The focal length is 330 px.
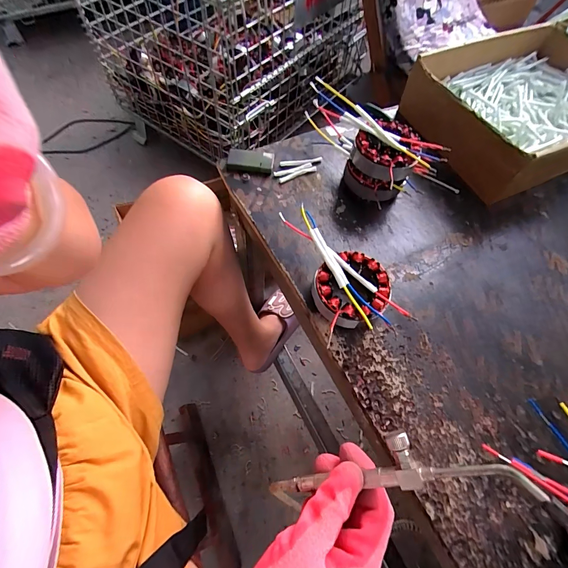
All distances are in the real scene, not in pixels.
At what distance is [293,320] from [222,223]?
1.135 feet

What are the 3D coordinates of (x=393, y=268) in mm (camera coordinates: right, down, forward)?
(141, -20, 427)

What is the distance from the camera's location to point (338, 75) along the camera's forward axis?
50.09 inches

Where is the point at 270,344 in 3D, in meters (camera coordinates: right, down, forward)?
(-0.030, 0.133, 0.722)

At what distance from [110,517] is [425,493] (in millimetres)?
290

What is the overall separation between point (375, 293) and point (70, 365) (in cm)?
36.0

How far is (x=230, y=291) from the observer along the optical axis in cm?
55.3

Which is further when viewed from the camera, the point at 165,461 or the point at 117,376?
the point at 165,461

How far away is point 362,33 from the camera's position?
3.863ft

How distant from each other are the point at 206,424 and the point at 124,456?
0.544 m

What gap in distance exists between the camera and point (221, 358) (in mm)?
925

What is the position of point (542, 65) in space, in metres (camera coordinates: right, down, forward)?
(0.458, -0.386, 0.586)

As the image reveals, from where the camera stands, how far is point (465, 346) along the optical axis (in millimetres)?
389

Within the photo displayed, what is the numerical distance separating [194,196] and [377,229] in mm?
255

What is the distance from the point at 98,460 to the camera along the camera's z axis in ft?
1.043

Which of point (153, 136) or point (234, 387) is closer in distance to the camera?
point (234, 387)

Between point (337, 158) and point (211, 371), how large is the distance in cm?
65.0

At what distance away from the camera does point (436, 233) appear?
1.515ft

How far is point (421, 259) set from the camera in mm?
439

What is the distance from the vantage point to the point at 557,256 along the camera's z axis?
46.0cm

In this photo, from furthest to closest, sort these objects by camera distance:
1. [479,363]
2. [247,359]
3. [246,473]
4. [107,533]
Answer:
[246,473], [247,359], [479,363], [107,533]

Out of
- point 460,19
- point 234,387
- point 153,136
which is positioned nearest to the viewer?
point 234,387

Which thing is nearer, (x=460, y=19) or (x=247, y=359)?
(x=247, y=359)
